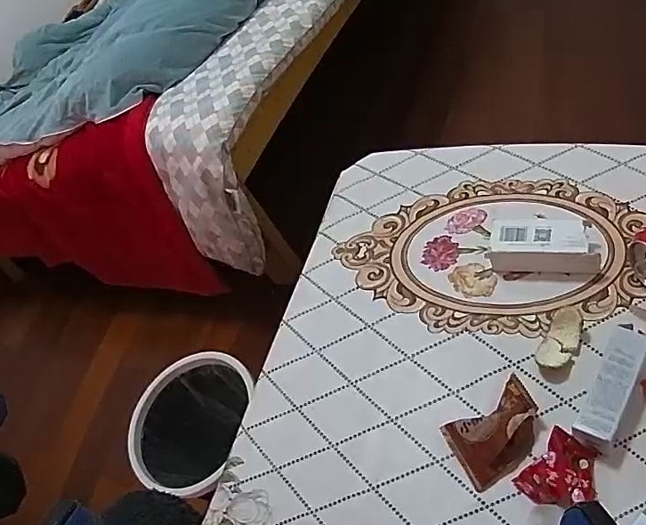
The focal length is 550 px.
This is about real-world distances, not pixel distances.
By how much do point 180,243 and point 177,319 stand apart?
30.6 cm

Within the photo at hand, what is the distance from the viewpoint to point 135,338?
139.4cm

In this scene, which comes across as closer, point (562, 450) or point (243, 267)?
point (562, 450)

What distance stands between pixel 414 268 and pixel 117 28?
954 millimetres

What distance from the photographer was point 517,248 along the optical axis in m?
0.51

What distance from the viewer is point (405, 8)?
196.7 centimetres

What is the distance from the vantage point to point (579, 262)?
0.48 metres

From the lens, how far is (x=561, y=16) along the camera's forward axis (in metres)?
1.57

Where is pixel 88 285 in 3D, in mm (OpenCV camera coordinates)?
(-751, 55, 1655)

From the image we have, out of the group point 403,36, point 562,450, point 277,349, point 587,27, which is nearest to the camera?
point 562,450

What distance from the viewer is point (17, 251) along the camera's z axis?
1520 millimetres

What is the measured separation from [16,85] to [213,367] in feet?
4.75

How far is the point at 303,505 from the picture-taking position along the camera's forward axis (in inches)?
18.21

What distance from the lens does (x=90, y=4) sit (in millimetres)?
2047

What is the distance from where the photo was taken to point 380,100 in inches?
63.21

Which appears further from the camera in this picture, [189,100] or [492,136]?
[492,136]

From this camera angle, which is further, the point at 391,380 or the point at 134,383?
the point at 134,383

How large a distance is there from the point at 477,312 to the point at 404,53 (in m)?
1.43

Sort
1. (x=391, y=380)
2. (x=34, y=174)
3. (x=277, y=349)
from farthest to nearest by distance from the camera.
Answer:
(x=34, y=174)
(x=277, y=349)
(x=391, y=380)

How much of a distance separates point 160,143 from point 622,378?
85.8cm

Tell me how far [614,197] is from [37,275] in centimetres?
191.4

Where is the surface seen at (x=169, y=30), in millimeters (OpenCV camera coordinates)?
(-322, -504, 1072)

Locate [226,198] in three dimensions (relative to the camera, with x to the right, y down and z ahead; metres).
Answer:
(-0.171, -0.116, 0.971)
